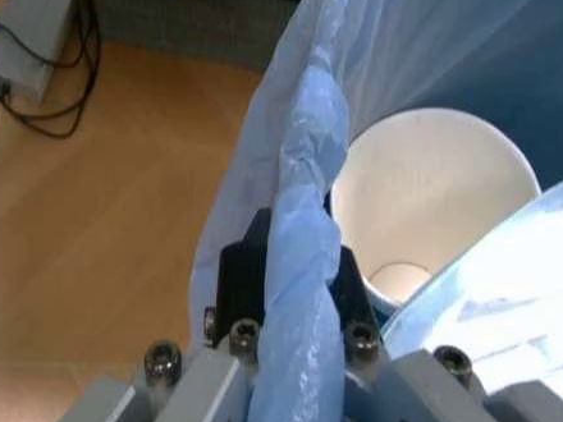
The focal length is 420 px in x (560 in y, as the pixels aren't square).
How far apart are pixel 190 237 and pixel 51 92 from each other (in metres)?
0.410

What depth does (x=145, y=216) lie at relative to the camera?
90.5cm

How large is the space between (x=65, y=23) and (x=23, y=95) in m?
0.166

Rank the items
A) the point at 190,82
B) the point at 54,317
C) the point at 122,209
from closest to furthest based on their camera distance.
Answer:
the point at 54,317 < the point at 122,209 < the point at 190,82

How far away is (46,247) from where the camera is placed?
816mm

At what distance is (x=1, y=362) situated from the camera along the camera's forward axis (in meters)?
0.724

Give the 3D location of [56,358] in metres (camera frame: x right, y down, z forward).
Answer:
(-0.429, 0.212, 0.755)

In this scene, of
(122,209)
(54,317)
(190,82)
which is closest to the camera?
(54,317)

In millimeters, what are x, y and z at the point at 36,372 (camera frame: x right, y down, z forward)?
(-459, 228, 737)

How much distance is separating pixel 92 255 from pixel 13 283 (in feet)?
0.504

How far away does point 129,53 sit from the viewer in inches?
40.61

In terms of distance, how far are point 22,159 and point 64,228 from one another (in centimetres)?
15.3

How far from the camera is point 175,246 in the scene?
0.904 meters

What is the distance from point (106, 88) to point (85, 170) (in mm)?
175

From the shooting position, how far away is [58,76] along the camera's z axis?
0.944 meters

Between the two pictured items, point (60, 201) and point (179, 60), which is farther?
point (179, 60)

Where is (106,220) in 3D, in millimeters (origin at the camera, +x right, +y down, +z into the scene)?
(-377, 16, 874)

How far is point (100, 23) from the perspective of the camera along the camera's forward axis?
0.988 meters

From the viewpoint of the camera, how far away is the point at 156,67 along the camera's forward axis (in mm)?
1041

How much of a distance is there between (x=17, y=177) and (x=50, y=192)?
7.3cm

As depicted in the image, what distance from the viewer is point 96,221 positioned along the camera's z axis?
0.866 m

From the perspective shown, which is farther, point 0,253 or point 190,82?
point 190,82
